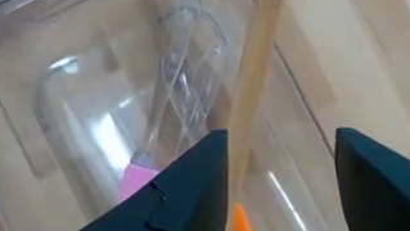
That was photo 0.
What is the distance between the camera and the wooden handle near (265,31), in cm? It's 21.7 cm away.
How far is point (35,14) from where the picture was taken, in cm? Maybe 30.9 cm.
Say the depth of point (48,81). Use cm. Maybe 30.9 cm.
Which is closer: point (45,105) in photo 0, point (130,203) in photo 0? Looks like point (130,203) in photo 0.
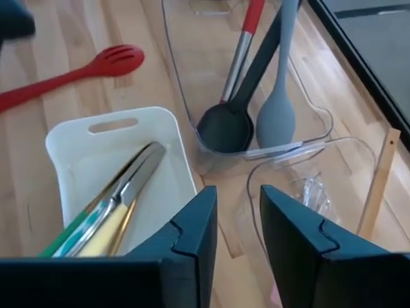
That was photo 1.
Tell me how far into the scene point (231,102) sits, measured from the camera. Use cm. Roughly 39.2 cm from the viewpoint.
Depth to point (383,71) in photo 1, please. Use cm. It's about 179.3 cm away.
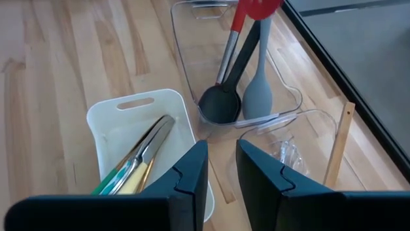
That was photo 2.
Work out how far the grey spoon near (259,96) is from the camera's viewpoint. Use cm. Somewhere near 39.3 cm.
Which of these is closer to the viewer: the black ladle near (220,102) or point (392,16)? It's the black ladle near (220,102).
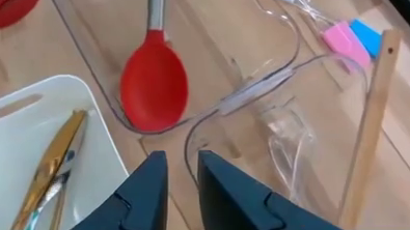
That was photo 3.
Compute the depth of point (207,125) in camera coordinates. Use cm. Roughly 36.8 cm.
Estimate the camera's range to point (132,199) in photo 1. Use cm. Estimated at 32.0 cm.
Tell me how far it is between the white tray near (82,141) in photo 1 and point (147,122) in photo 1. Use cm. Somewhere around 7.8 cm.
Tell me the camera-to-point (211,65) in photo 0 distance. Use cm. It's 30.9 cm away.
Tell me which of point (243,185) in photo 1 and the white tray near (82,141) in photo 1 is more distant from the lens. The farther one is point (243,185) in photo 1.
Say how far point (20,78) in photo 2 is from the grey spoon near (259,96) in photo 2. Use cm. I'd say 43.8 cm.
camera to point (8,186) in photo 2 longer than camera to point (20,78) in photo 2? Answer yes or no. No
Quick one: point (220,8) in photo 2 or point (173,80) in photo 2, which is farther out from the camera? Point (220,8) in photo 2 is further.
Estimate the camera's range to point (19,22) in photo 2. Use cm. Estimated at 43.8 cm.
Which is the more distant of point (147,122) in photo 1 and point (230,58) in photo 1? I'd go with point (230,58) in photo 1.
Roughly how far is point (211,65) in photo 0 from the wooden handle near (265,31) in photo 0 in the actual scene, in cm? 9.6 cm
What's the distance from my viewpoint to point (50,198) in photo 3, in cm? I'd say 29.3 cm.
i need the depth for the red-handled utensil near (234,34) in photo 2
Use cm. The red-handled utensil near (234,34) in photo 2 sits about 40.3 cm away.
